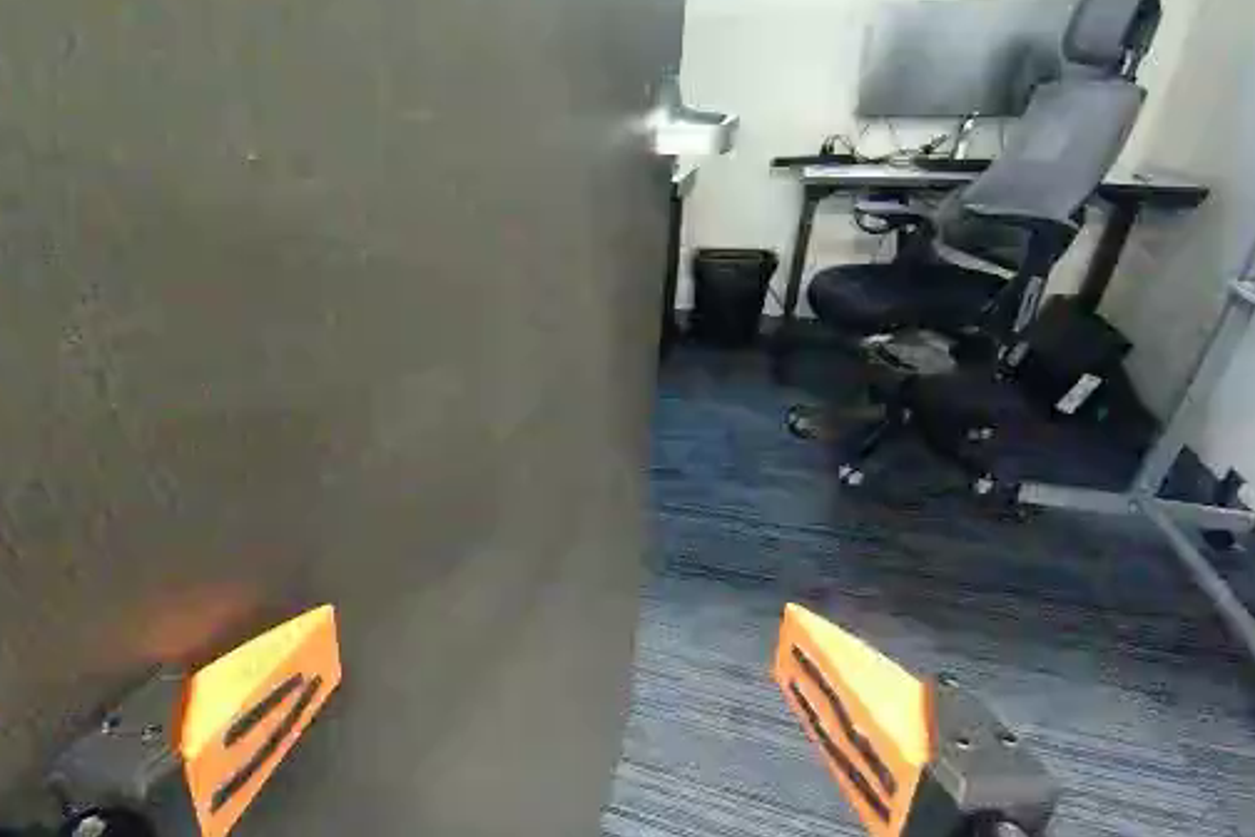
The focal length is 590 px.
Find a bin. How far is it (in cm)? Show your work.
Location: (733, 297)
Endpoints: (694, 296), (766, 299)
Apparent size = √((766 - 694)² + (299 - 296)²) = 72 px
Real size ≈ 32.4 cm
Depth = focal length × real size / apparent size = 590 × 32.4 / 72 = 265.5 cm
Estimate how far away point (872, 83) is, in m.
2.189
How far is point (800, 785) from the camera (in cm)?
102.0
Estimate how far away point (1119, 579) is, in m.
1.398
